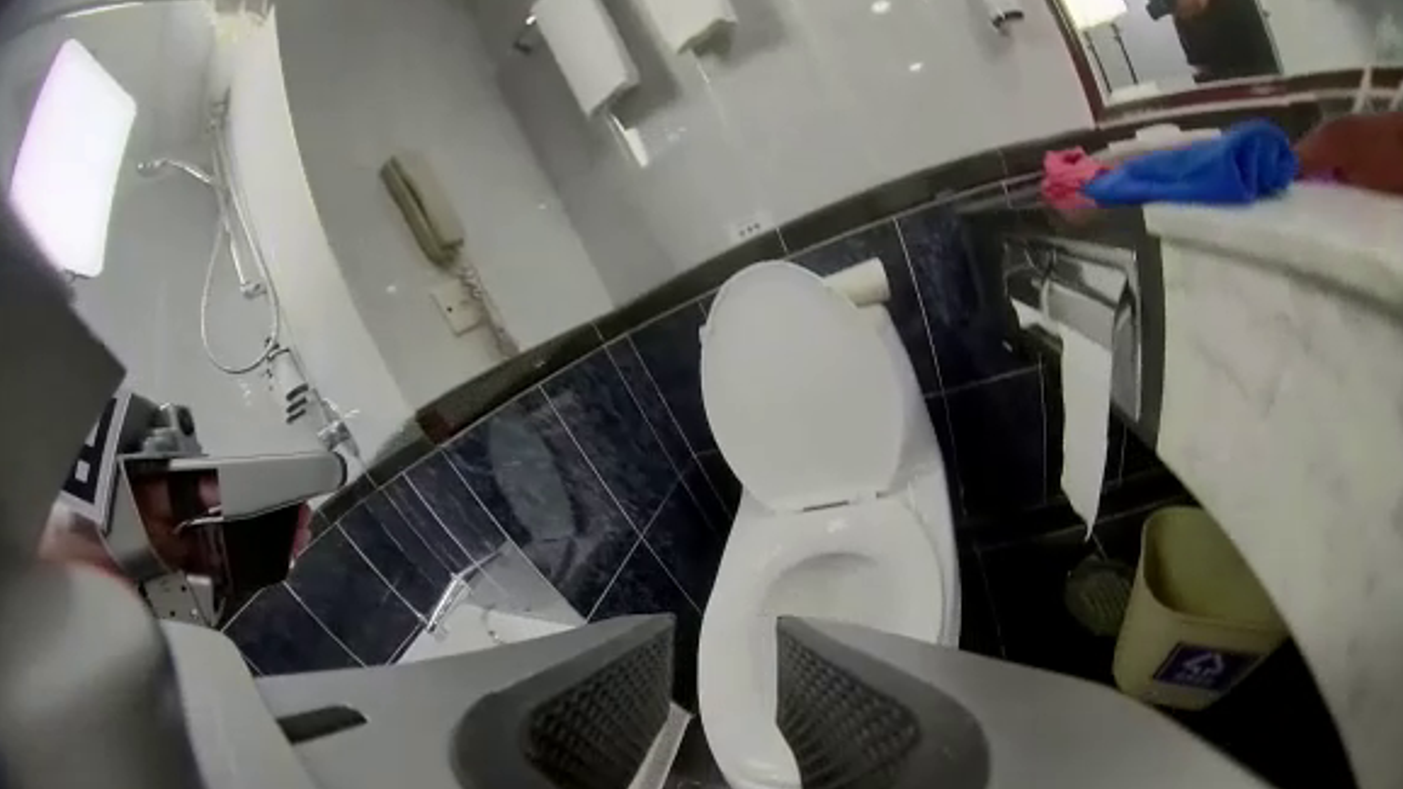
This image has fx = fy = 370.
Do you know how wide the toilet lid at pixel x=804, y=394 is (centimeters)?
34.0

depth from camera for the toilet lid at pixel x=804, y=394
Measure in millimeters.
624

